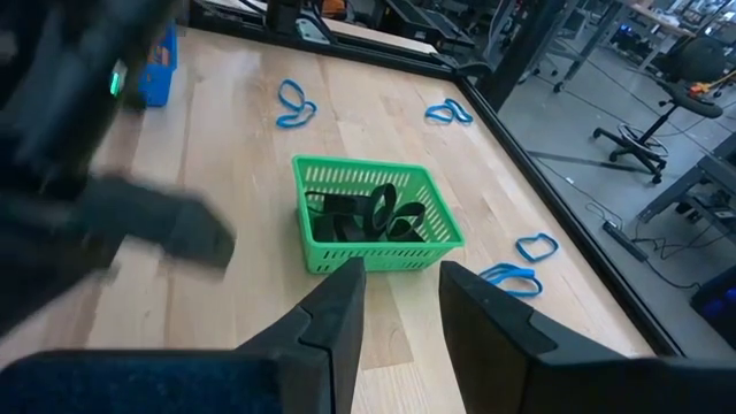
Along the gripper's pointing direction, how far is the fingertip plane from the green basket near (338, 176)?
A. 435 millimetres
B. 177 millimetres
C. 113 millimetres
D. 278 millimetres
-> D.
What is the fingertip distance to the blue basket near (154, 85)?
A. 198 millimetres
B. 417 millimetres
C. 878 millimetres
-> B.
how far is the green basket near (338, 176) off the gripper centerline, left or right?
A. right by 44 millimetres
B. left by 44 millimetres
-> B.
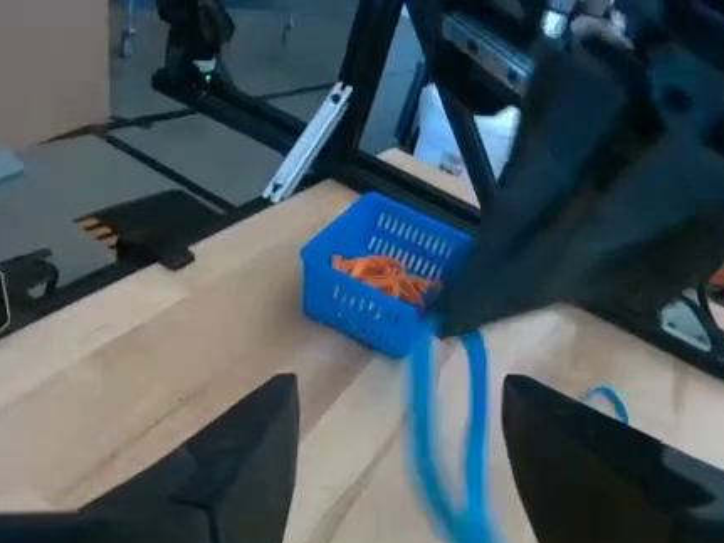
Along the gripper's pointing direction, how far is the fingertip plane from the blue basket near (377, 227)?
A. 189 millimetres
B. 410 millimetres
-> B.
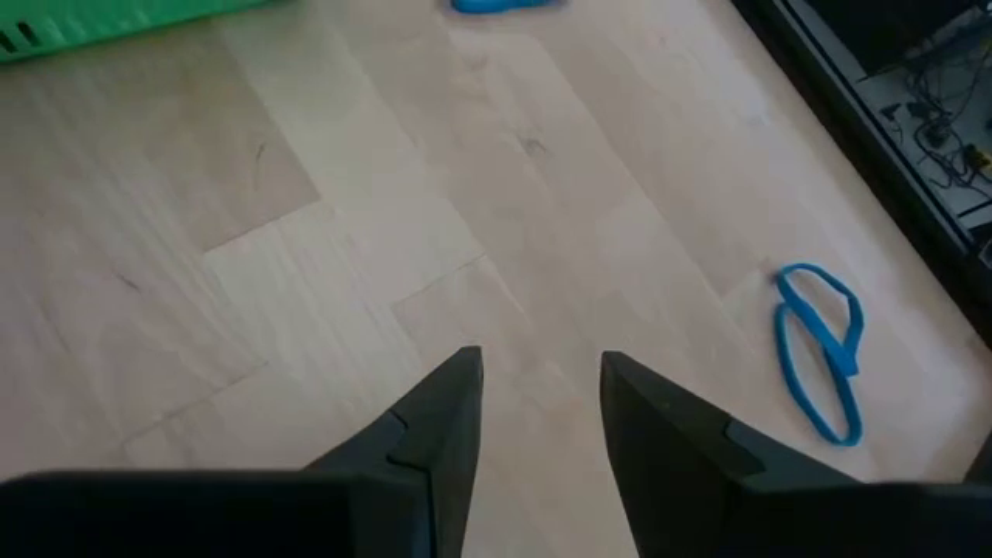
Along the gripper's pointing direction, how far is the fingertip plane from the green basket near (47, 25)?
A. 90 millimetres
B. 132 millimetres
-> A.
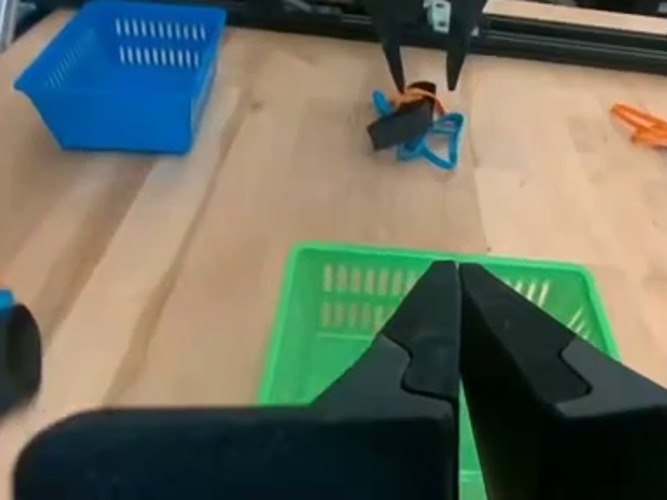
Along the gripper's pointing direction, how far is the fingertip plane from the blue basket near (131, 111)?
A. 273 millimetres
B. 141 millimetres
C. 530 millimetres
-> A.
